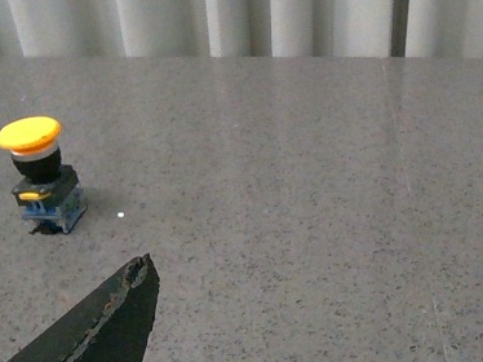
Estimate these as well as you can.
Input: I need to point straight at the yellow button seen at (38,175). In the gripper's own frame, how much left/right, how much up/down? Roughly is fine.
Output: The sideways and vertical offset from the gripper's axis to the yellow button seen at (38,175) is 19 cm left and 11 cm down.
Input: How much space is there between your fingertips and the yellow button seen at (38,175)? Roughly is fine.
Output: The yellow button seen at (38,175) is 30 cm away.
